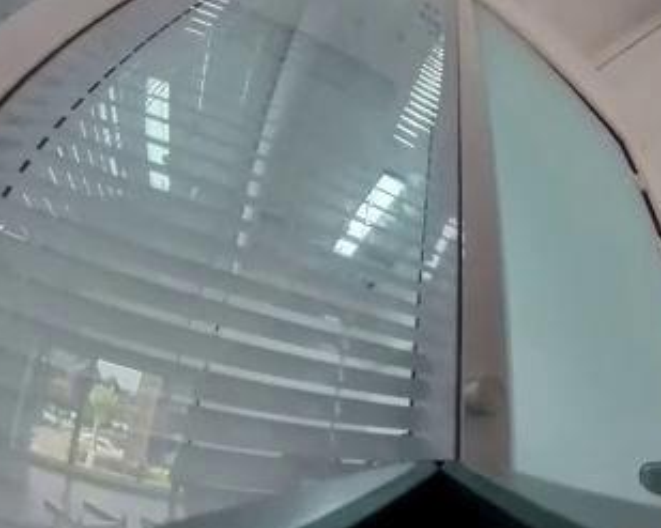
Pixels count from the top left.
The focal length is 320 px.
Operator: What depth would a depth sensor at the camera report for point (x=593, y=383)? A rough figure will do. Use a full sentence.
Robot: Point (x=593, y=383) appears at a camera distance of 0.31 meters.
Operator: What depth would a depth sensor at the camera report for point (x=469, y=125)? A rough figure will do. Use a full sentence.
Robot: Point (x=469, y=125) appears at a camera distance of 0.37 meters.
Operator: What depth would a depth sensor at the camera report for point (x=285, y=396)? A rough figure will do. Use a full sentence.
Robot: Point (x=285, y=396) appears at a camera distance of 0.20 meters.
